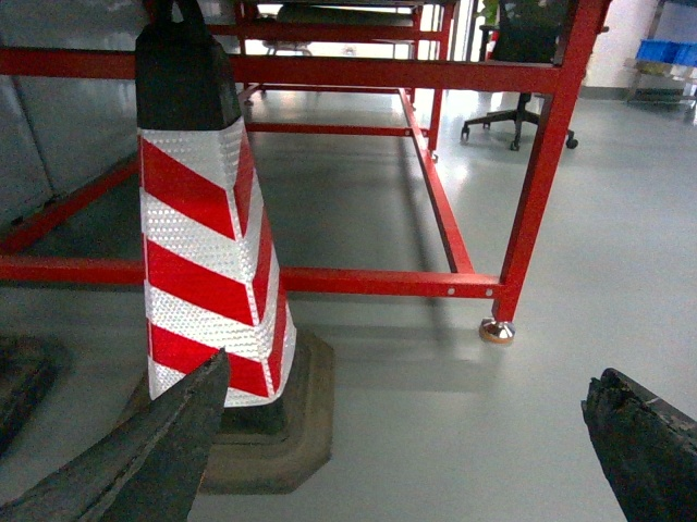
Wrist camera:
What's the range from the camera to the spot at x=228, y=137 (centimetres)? It's roughly 51.8 cm from the lens.
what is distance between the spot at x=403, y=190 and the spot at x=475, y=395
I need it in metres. It's about 1.018 m.
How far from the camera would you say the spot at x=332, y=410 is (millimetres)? The spot at x=332, y=410 sits about 756 mm away.
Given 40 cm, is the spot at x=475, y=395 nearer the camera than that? no
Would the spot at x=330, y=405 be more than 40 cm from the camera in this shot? yes
